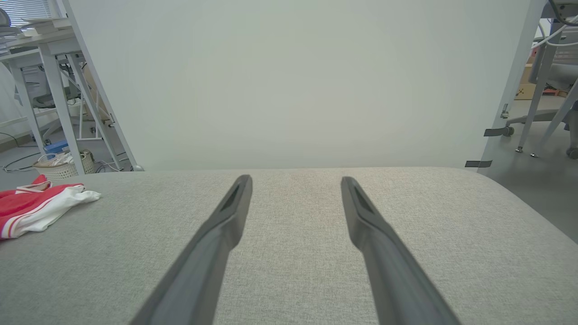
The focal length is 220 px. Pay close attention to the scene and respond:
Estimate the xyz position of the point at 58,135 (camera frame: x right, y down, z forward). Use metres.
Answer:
(-2.500, -0.304, 2.302)

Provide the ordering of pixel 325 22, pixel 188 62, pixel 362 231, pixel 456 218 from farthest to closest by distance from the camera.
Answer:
pixel 188 62 → pixel 325 22 → pixel 456 218 → pixel 362 231

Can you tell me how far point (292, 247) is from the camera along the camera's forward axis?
289 mm

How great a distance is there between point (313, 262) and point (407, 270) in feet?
0.74

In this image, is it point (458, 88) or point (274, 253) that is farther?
point (458, 88)

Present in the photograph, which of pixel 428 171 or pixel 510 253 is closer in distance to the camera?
pixel 510 253

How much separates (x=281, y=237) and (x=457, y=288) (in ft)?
0.68

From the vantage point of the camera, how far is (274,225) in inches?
12.82

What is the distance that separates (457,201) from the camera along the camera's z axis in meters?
0.36

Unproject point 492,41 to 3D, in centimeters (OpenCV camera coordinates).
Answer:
(44.8, -26.7, 46.2)

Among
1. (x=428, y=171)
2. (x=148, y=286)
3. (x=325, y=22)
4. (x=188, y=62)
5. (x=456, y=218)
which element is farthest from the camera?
(x=188, y=62)

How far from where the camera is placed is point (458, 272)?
0.24 meters

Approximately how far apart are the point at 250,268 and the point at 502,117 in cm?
68.4

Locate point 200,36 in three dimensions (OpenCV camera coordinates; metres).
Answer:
(-0.237, -0.341, 0.587)

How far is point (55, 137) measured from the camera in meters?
2.25

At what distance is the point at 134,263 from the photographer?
285 millimetres

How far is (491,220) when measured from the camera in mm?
314

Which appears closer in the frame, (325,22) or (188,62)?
(325,22)

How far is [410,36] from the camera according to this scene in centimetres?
49.1

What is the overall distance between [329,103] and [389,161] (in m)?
0.25

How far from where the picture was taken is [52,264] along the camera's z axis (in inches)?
11.56

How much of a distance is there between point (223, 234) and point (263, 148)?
25.39 inches

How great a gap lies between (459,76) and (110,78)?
1.01 m
